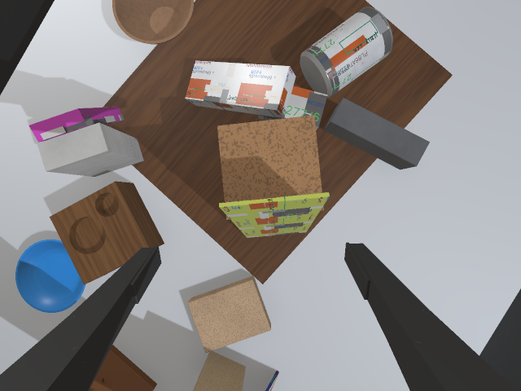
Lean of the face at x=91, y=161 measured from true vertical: 0 degrees
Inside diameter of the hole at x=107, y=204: 35mm
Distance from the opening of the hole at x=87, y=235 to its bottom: 13mm
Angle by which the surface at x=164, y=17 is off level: 0 degrees
